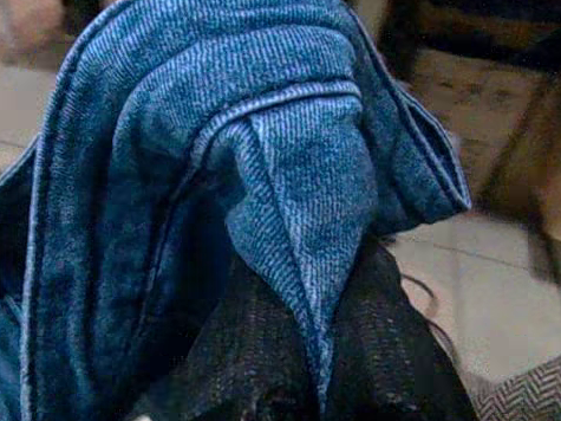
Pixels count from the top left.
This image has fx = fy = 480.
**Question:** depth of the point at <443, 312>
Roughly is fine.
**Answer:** 96 cm

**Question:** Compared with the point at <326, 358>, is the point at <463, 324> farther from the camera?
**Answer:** yes

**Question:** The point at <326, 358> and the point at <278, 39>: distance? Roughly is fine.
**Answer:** 5 cm

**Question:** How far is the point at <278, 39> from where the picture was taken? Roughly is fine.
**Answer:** 7 cm

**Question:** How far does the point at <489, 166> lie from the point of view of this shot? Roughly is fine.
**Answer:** 107 cm

